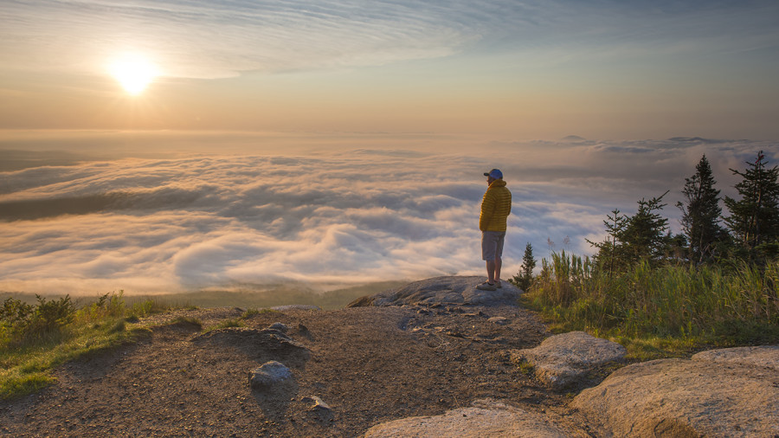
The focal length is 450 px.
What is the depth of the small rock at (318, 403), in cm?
464.1
